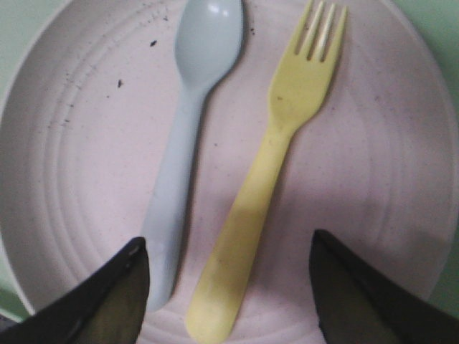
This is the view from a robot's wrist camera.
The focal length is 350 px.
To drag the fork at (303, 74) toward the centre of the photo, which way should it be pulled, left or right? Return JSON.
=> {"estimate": "left"}
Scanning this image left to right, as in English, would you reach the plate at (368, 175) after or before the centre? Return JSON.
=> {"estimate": "after"}
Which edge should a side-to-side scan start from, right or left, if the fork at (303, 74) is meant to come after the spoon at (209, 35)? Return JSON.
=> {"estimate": "left"}
